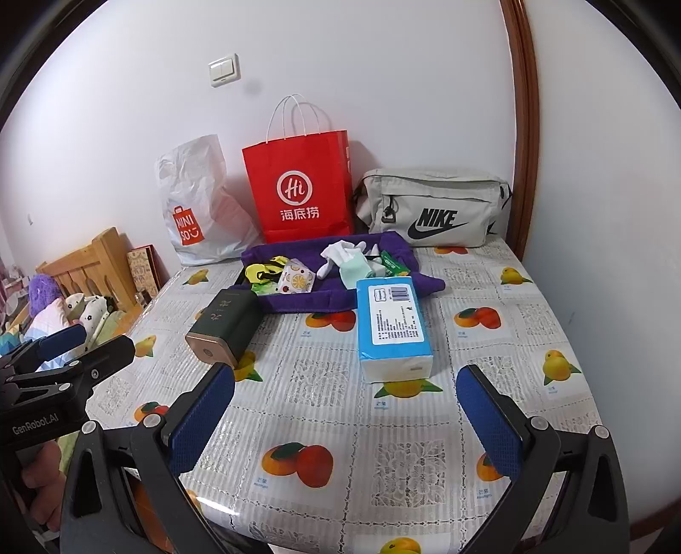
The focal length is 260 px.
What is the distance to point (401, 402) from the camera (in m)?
0.303

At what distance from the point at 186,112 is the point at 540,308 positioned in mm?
1026

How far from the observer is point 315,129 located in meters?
0.588

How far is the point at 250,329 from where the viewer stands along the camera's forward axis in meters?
0.411

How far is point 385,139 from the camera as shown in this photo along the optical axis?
1.950 feet

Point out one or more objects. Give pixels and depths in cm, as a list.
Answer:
- green packet (393, 264): 49.2 cm

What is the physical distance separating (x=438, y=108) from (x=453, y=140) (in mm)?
97

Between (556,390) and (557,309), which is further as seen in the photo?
(557,309)

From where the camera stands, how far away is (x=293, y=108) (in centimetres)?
55.4

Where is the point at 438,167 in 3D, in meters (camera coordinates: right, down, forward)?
(0.243, -0.321, 0.604)

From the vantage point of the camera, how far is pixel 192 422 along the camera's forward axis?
70mm

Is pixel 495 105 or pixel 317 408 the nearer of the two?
pixel 317 408

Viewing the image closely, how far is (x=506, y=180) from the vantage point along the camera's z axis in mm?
615

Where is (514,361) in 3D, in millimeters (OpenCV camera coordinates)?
(249, 105, 320)

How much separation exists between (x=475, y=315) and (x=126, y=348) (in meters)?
0.455

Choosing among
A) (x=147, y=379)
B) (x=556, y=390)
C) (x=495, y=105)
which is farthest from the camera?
(x=495, y=105)

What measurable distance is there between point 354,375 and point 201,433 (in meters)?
0.287

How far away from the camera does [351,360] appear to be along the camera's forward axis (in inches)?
14.55
